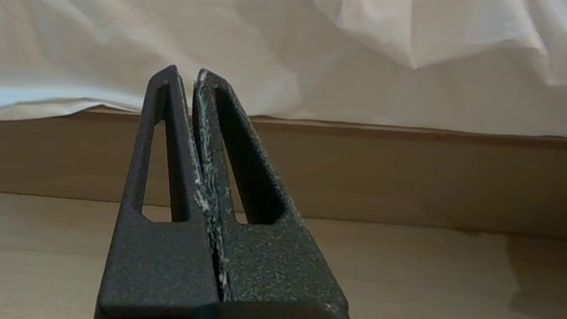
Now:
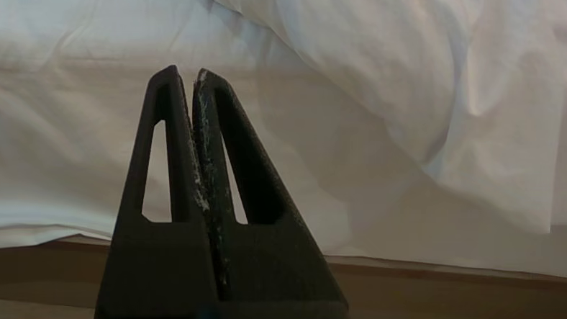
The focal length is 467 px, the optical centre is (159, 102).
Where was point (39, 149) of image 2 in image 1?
[76, 36]
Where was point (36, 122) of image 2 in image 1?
[74, 13]
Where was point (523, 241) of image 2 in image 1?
[423, 100]
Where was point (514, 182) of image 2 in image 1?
[387, 22]
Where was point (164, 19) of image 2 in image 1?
out of view
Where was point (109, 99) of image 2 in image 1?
out of view
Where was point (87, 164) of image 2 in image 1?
[110, 46]
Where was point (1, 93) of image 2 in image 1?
out of view
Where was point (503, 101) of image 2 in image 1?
out of view
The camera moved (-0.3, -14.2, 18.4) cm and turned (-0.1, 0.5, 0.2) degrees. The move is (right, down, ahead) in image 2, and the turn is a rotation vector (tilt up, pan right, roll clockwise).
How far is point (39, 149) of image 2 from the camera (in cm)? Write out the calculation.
In image 1: (76, 36)
Lens distortion: small
Corrected for the turn = (76, 36) rotated by (0.1, -0.5, -0.2) degrees = (72, 35)
Parallax in y = 35 - 149 = -114 px
Pixels from centre = 35 - 102 = -67 px
Depth = (focal length * move down - pixels from centre * move ahead) / parallax = (467 * (-14.2) - (-67) * 18.4) / (-114) = (-6631.4 - (-1232.8)) / (-114) = -5398.6 / (-114) = 47.4 cm
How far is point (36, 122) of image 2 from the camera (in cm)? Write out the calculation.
In image 1: (74, 13)
Lens distortion: small
Corrected for the turn = (74, 13) rotated by (0.1, -0.5, -0.2) degrees = (69, 12)
Parallax in y = 12 - 122 = -110 px
Pixels from centre = 12 - 102 = -90 px
Depth = (focal length * move down - pixels from centre * move ahead) / parallax = (467 * (-14.2) - (-90) * 18.4) / (-110) = (-6631.4 - (-1656)) / (-110) = -4975.4 / (-110) = 45.2 cm
